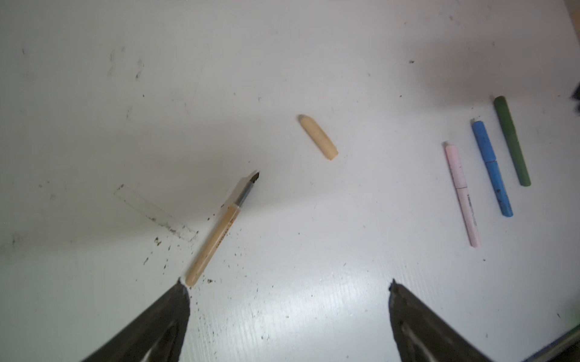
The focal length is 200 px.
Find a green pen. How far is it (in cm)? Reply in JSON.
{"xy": [500, 103], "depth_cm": 31.9}
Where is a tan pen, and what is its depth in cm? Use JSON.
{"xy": [210, 246], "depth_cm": 20.1}
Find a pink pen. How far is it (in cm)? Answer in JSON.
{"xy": [460, 182], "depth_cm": 28.9}
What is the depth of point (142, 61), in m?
0.22
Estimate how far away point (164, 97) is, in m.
0.22
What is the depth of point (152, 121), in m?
0.21
